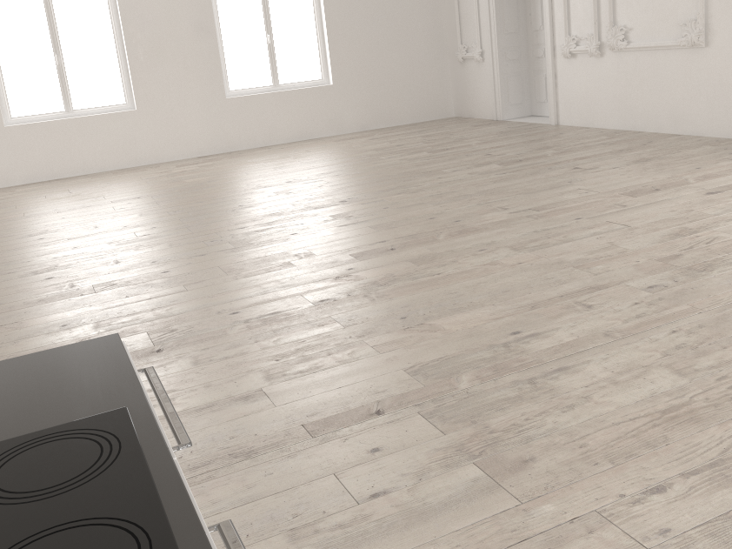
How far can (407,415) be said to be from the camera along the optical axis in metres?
3.04

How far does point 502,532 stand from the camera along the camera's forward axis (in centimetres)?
229

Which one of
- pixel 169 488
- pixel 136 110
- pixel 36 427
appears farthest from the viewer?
pixel 136 110

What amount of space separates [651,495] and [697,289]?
193cm

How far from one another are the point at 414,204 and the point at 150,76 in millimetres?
6170

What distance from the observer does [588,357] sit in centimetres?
336

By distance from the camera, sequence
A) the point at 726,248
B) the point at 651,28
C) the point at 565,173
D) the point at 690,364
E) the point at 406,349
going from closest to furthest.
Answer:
the point at 690,364
the point at 406,349
the point at 726,248
the point at 565,173
the point at 651,28

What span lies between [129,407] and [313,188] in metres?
6.87

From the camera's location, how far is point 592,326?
3.68 metres

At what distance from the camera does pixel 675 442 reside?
2.64 m

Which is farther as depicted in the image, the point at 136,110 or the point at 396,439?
the point at 136,110

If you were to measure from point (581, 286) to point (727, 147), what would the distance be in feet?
15.0

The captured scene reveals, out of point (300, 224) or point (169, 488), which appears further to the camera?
point (300, 224)

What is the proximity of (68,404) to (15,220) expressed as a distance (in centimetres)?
755

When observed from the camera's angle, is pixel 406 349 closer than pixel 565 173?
Yes

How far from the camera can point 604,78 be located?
9819mm

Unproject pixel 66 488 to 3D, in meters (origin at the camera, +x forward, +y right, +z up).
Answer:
(1.05, -0.40, -0.28)

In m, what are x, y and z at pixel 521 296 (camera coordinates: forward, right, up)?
(4.20, 0.85, -0.12)

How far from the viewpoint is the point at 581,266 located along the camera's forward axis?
4.58m

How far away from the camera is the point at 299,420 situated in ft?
10.2

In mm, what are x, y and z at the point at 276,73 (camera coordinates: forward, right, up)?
(12088, -1433, 3198)

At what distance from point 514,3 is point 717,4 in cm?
422

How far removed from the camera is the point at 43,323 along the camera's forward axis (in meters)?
4.67
